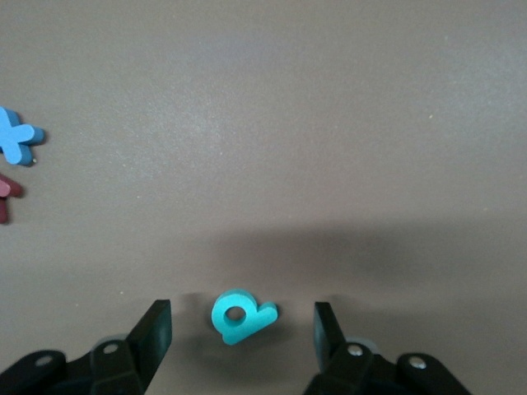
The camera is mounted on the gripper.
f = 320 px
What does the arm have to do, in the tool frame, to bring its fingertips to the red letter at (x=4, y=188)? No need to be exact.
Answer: It's 13 cm left, 6 cm up and 1 cm forward in the gripper's frame.
